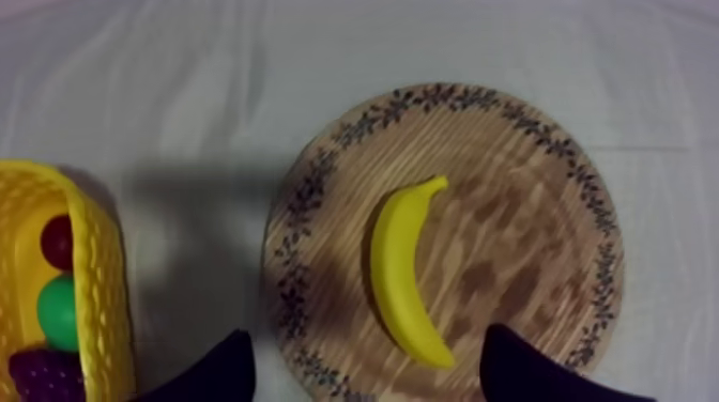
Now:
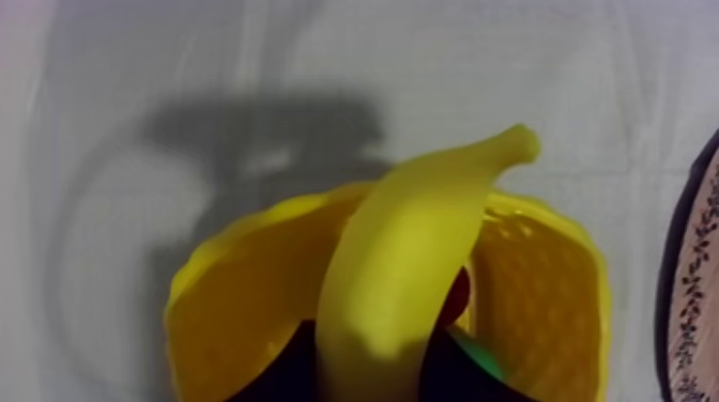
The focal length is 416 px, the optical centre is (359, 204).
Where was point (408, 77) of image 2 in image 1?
[90, 129]
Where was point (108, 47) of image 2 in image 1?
out of view
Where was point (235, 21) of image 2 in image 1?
[11, 96]
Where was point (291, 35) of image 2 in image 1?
[37, 105]
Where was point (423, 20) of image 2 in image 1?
[105, 88]
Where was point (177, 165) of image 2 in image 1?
out of view
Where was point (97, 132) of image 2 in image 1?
out of view
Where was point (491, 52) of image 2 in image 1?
[141, 105]
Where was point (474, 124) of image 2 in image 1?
[122, 158]
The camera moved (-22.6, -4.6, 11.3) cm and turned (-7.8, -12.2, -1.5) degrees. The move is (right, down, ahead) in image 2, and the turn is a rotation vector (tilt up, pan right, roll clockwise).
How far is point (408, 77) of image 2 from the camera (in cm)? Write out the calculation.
Same point in image 1: (90, 129)
Lens distortion: too large to triangulate
Estimated depth ≈ 27.5 cm
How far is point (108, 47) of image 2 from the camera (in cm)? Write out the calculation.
Same point in image 1: out of view, so can't triangulate
Estimated depth ≈ 29.3 cm
